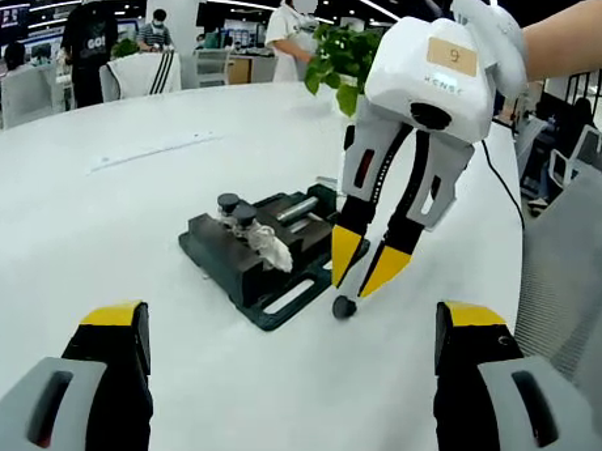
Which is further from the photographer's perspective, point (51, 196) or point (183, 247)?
point (51, 196)

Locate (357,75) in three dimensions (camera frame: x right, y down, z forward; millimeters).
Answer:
(163, -409, 671)

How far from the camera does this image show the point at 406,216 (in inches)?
6.92

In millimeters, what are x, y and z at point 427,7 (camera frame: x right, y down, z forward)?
(1018, -1622, 1463)

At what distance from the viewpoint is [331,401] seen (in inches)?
6.12

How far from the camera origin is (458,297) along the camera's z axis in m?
0.24

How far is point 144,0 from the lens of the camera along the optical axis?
3.51m

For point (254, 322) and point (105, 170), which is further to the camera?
point (105, 170)

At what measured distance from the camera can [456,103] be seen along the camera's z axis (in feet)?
0.33

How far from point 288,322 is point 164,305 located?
3.97 inches

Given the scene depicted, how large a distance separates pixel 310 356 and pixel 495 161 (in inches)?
30.37

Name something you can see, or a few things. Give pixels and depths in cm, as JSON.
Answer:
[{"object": "green plant", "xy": [343, 55], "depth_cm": 66.0}, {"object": "black vise", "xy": [253, 263], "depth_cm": 19.5}, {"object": "small black rubber stopper", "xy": [343, 307], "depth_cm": 21.0}]

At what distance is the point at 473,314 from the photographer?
0.09 meters

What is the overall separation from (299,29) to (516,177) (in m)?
1.43

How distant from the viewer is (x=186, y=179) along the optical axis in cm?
37.0

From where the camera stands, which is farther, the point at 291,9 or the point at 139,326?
the point at 291,9

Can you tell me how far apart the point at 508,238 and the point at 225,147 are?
511 mm

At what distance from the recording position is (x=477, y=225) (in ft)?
1.16
